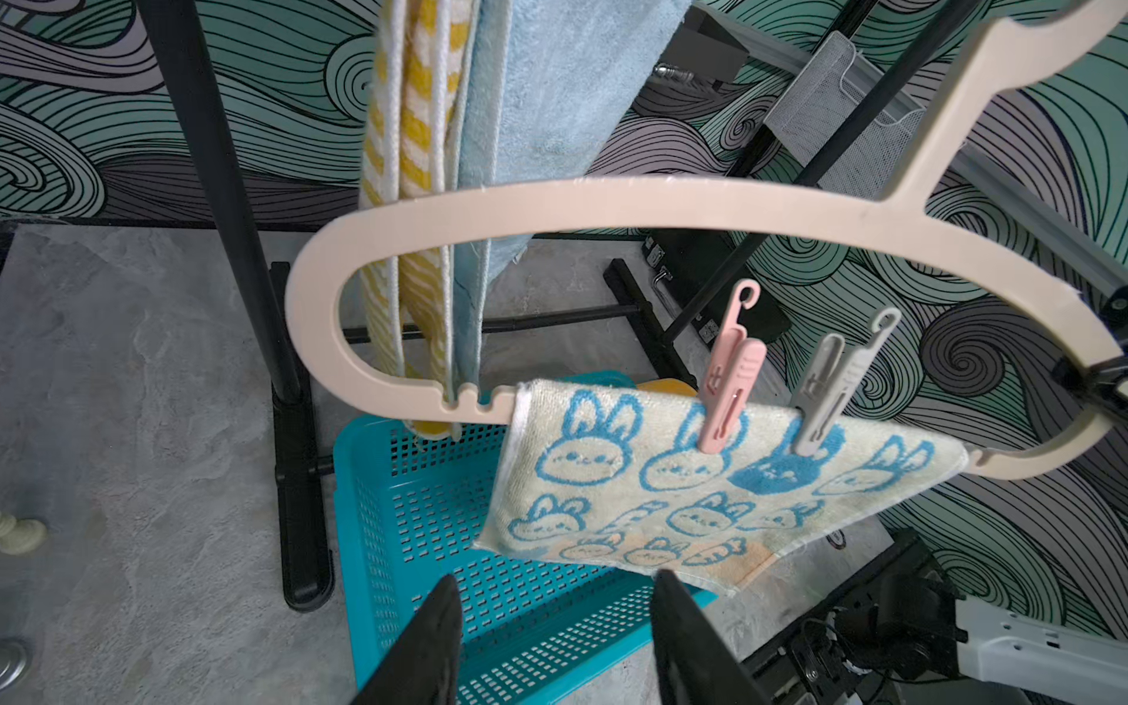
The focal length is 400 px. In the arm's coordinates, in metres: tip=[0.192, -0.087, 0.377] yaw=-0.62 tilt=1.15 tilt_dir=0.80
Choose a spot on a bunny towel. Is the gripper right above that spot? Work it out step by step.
Bunny towel: at (608, 490)
Where the gripper would land: (429, 658)
Gap right in the picture ≈ 0.065 m
Gap up in the picture ≈ 0.064 m
Picture right, in the arm's axes = (cos(yaw), sin(yaw)) = (cos(-0.62), sin(-0.62)) = (0.814, -0.581)
Picture up, in the arm's axes = (-sin(yaw), cos(yaw)) = (0.581, 0.814)
Move = gap right × picture right + gap up × picture up = 0.065 × (0.814, -0.581) + 0.064 × (0.581, 0.814) = (0.090, 0.014) m
Target = tip + move = (0.192, -0.087) + (0.090, 0.014) = (0.282, -0.073) m
Length of the move = √(0.090² + 0.014²) = 0.091 m
Lined up (within 0.02 m)? 0.091 ≥ 0.02, so no
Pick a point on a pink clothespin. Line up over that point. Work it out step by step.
Pink clothespin: at (738, 351)
Where the gripper would land: (429, 658)
Gap right in the picture ≈ 0.090 m
Gap up in the picture ≈ 0.095 m
Picture right, in the arm's axes = (cos(yaw), sin(yaw)) = (cos(-0.62), sin(-0.62)) = (0.814, -0.581)
Picture up, in the arm's axes = (-sin(yaw), cos(yaw)) = (0.581, 0.814)
Move = gap right × picture right + gap up × picture up = 0.090 × (0.814, -0.581) + 0.095 × (0.581, 0.814) = (0.128, 0.025) m
Target = tip + move = (0.192, -0.087) + (0.128, 0.025) = (0.320, -0.062) m
Length of the move = √(0.128² + 0.025²) = 0.130 m
Lined up before moving (within 0.02 m)? 0.130 ≥ 0.02, so no
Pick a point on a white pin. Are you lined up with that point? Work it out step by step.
White pin: at (832, 375)
Where the gripper would land: (429, 658)
Gap right in the picture ≈ 0.146 m
Gap up in the picture ≈ 0.096 m
Picture right, in the arm's axes = (cos(yaw), sin(yaw)) = (cos(-0.62), sin(-0.62)) = (0.814, -0.581)
Picture up, in the arm's axes = (-sin(yaw), cos(yaw)) = (0.581, 0.814)
Move = gap right × picture right + gap up × picture up = 0.146 × (0.814, -0.581) + 0.096 × (0.581, 0.814) = (0.175, -0.007) m
Target = tip + move = (0.192, -0.087) + (0.175, -0.007) = (0.367, -0.094) m
Length of the move = √(0.175² + (-0.007)²) = 0.175 m
Lined up (within 0.02 m)? 0.175 ≥ 0.02, so no
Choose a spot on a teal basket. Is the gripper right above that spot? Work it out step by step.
Teal basket: at (554, 620)
Where the gripper would land: (429, 658)
Gap right in the picture ≈ 0.123 m
Gap up in the picture ≈ 0.033 m
Picture right, in the arm's axes = (cos(yaw), sin(yaw)) = (cos(-0.62), sin(-0.62)) = (0.814, -0.581)
Picture up, in the arm's axes = (-sin(yaw), cos(yaw)) = (0.581, 0.814)
Move = gap right × picture right + gap up × picture up = 0.123 × (0.814, -0.581) + 0.033 × (0.581, 0.814) = (0.119, -0.045) m
Target = tip + move = (0.192, -0.087) + (0.119, -0.045) = (0.311, -0.132) m
Length of the move = √(0.119² + (-0.045)²) = 0.127 m
Lined up (within 0.02 m)? 0.127 ≥ 0.02, so no
